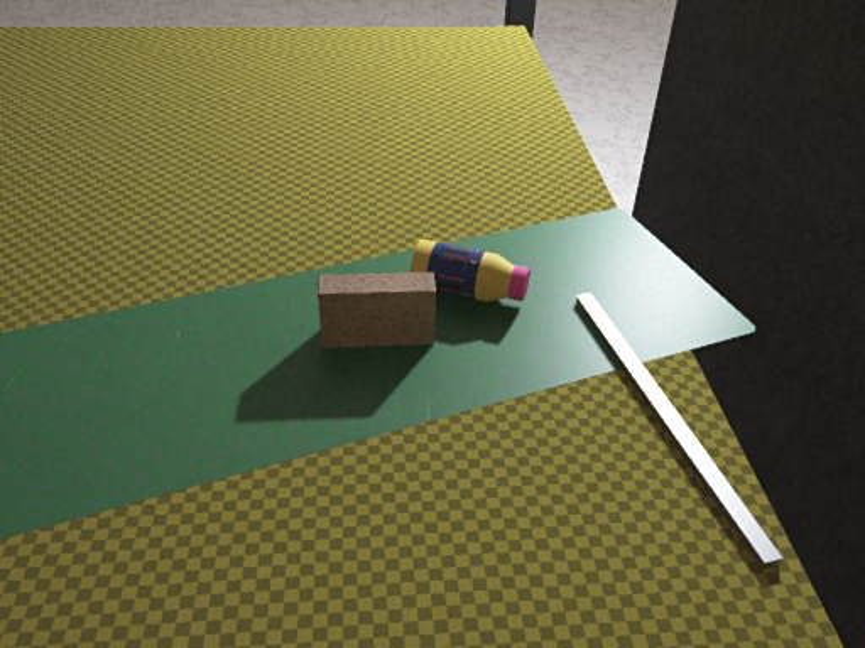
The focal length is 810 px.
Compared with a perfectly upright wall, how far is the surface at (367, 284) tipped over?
About 89°.
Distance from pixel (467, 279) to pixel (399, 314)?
About 8 cm.
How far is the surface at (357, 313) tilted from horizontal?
About 90°.
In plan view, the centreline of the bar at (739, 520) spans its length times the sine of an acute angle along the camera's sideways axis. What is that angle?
About 17°.
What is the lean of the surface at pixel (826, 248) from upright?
About 0°.
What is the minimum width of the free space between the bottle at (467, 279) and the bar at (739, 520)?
About 4 cm.
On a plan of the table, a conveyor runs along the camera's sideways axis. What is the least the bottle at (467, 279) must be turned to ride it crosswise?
About 74°.
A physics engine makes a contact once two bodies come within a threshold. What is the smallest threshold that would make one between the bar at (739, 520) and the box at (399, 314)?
About 14 cm.
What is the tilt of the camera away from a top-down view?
About 51°.
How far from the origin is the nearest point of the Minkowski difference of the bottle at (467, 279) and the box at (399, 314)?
About 3 cm.
